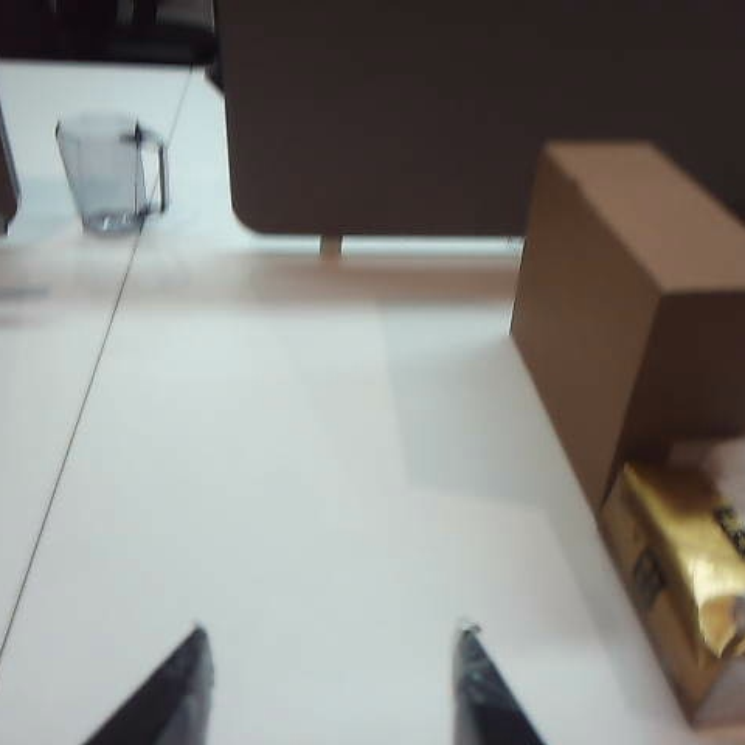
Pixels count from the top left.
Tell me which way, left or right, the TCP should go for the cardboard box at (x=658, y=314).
Right.
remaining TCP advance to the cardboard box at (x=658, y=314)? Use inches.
11.4 in.
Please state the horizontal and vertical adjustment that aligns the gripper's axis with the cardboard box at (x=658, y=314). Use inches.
Right: 5.8 in and down: 3.1 in.
